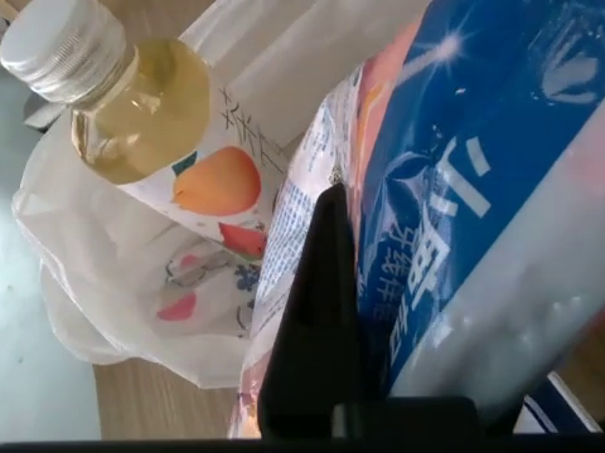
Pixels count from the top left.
Looking through the camera, pixel column 144, row 154 is about 0.17 m away.
Measured from the camera, pixel column 288, row 234 is 0.13 m away.
As the crow flies, pixel column 277, row 105 to pixel column 144, row 154 is 0.15 m.
Looking through the camera, pixel column 111, row 165 is about 0.17 m away.
Pixel column 151, row 425 and pixel column 227, row 176 are 0.19 m apart.
